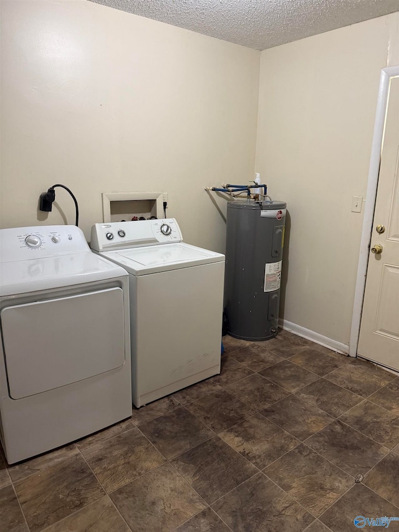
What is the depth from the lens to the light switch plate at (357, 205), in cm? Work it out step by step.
Edge pixels: (358, 196), (355, 213)
True size across the line of sight: about 11.8 cm
Size in pixels = sqrt((358 - 355)^2 + (213 - 196)^2) = 17 px
Focal length: about 370 px
Depth = focal length * true size / size in pixels = 370 * 11.8 / 17 = 256.8 cm
